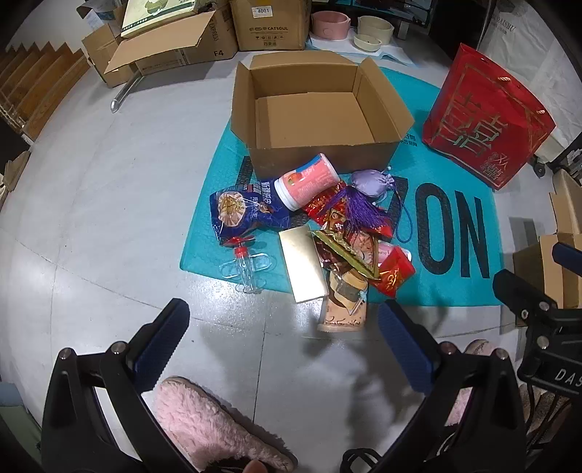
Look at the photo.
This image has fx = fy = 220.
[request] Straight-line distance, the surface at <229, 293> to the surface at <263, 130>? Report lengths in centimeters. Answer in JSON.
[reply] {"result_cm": 32.2}
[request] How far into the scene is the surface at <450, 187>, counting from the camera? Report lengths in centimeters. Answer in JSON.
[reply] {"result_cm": 36.4}
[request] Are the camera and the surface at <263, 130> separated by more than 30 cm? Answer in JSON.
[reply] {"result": true}
